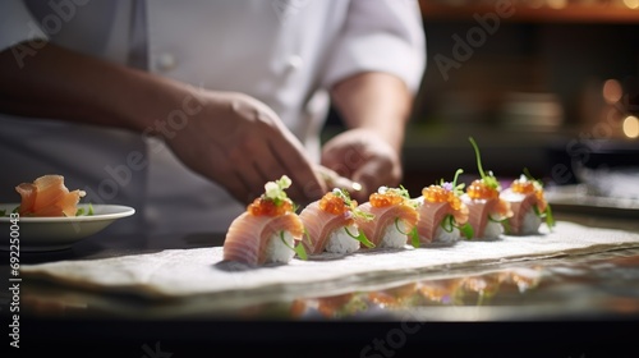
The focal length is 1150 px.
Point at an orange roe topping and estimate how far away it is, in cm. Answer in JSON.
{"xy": [269, 207], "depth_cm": 97.0}
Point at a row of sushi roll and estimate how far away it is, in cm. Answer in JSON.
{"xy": [385, 217], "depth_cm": 105.0}
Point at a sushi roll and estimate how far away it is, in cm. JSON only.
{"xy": [486, 203], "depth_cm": 111.9}
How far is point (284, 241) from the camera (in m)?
0.95
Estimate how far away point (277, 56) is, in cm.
140.5
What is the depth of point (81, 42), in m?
1.33
